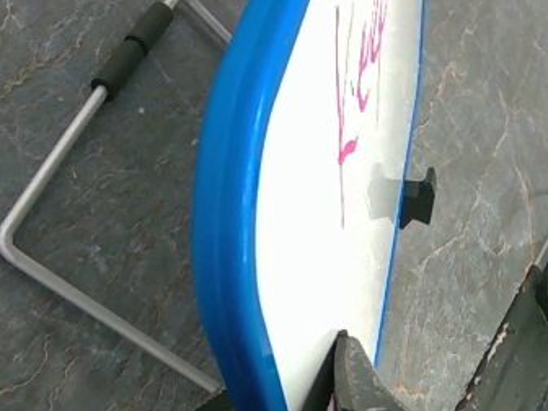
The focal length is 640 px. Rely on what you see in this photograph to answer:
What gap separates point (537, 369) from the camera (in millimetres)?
423

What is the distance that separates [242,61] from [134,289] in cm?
18.0

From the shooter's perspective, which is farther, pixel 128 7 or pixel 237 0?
pixel 237 0

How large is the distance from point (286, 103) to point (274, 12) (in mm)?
10

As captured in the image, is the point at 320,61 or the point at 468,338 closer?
the point at 320,61

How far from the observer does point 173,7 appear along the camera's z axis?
0.296 m

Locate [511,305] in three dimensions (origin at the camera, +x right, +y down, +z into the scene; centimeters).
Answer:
(16.4, 6.9, 42.9)

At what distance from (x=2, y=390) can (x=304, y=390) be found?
0.130 meters

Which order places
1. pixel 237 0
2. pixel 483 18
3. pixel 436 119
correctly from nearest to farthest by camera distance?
pixel 237 0
pixel 436 119
pixel 483 18

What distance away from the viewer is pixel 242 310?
63 mm

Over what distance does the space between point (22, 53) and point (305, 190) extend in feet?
0.606

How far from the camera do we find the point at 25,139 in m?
0.225

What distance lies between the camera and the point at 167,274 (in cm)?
24.5

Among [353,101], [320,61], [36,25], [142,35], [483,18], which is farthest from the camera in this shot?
[483,18]

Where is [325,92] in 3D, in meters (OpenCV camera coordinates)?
(0.007, -0.016, 0.091)

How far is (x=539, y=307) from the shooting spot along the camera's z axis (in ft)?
1.490

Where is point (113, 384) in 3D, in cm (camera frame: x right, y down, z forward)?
(-5.5, 6.1, 21.6)

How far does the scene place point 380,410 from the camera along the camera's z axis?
98mm

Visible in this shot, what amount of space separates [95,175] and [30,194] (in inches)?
1.05

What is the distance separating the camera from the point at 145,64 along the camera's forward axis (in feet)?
0.900

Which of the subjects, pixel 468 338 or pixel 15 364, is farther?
pixel 468 338

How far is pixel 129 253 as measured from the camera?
0.237 meters

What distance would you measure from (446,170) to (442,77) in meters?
0.078
